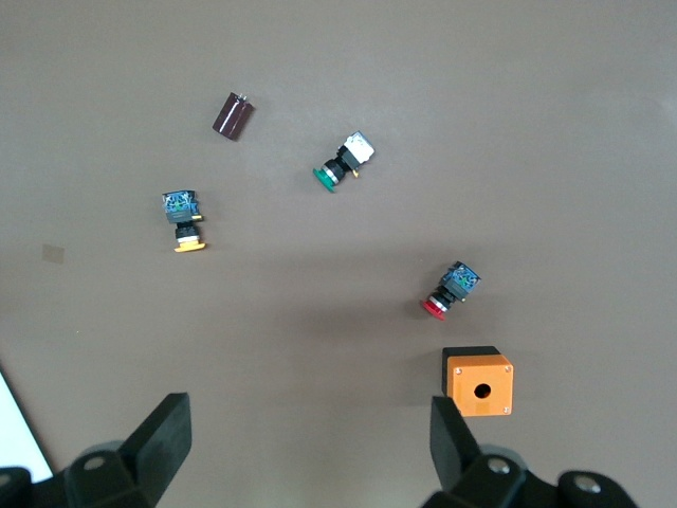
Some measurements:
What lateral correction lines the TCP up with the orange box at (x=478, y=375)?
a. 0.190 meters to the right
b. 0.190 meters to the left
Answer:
a
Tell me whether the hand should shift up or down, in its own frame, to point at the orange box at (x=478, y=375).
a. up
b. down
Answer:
b
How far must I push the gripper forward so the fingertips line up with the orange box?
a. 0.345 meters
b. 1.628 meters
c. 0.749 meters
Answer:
a
